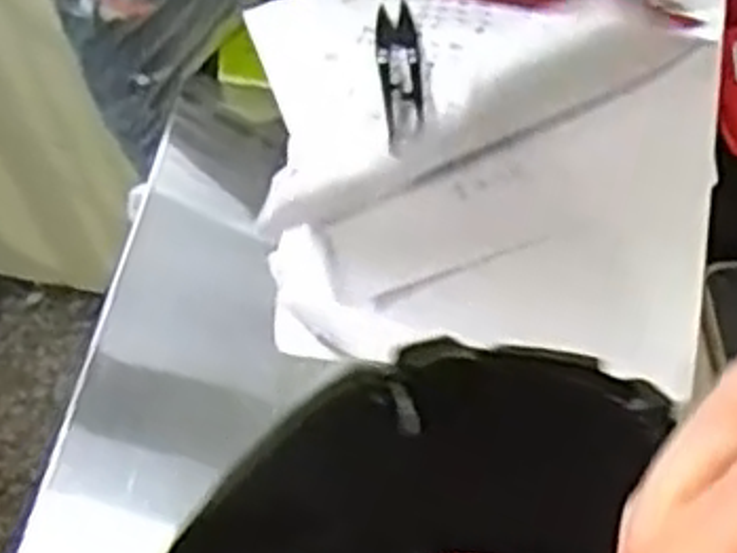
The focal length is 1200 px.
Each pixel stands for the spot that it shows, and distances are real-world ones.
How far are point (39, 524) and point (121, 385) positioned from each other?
0.278 ft

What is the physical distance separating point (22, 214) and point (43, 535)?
2.755 feet

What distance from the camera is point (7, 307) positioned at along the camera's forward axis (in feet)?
5.308

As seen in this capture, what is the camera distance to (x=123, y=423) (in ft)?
2.157

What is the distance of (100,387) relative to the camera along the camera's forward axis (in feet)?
2.120

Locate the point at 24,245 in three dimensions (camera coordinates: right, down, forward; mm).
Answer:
(-395, -34, 1443)

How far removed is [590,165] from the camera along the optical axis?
1.878ft

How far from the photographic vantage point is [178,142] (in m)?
0.738

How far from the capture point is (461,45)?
0.618 meters

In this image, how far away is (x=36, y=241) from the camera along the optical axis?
1.433m

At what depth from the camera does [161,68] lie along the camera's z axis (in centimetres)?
74.4

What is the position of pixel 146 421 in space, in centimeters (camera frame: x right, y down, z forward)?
(-11.9, 7.9, 66.7)

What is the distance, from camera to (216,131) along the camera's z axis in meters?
0.747

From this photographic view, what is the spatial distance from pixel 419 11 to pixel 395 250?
0.479ft

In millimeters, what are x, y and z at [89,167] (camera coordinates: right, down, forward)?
(-302, -118, 1362)
